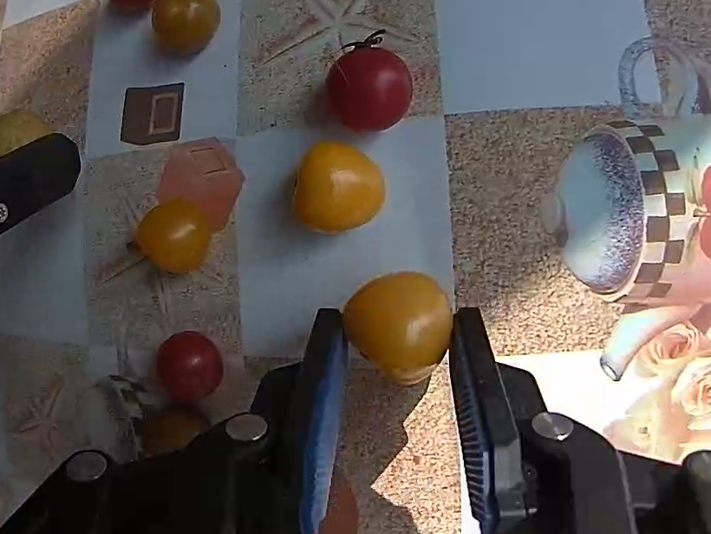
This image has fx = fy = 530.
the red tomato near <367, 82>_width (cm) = 2.2
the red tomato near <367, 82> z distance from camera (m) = 0.133
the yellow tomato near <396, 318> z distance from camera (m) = 0.111
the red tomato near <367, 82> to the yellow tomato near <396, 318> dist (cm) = 5.9
